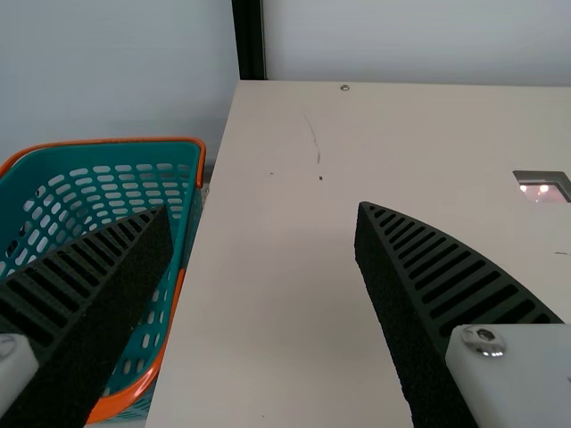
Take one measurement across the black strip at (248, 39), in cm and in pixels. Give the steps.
Physical span ≈ 3.8 cm
Edge pixels: (236, 41), (262, 38)
Span in pixels = √((262 − 236)² + (41 − 38)²) = 26 px
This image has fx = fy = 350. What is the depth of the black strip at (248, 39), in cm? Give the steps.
Distance = focal length × physical span ÷ span in pixels = 350 × 3.8 ÷ 26 = 51.2 cm
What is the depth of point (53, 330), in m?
0.075
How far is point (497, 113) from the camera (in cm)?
50.0
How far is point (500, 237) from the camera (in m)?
0.355
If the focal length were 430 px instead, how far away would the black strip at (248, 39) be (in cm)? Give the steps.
Distance = focal length × physical span ÷ span in pixels = 430 × 3.8 ÷ 26 = 62.8 cm
